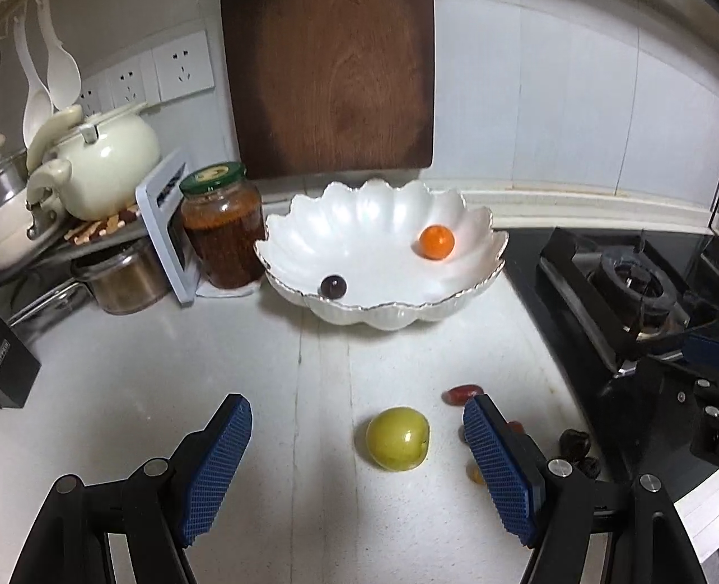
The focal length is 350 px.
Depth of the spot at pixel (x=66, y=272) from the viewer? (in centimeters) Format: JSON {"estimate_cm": 36.8}
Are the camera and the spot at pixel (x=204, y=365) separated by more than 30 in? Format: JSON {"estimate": false}
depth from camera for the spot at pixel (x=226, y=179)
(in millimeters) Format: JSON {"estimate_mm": 343}
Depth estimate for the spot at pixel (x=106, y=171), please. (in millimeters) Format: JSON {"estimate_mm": 302}
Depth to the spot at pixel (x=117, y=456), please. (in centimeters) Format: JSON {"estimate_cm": 24.0}
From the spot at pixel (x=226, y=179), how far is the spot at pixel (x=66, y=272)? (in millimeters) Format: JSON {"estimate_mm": 299}
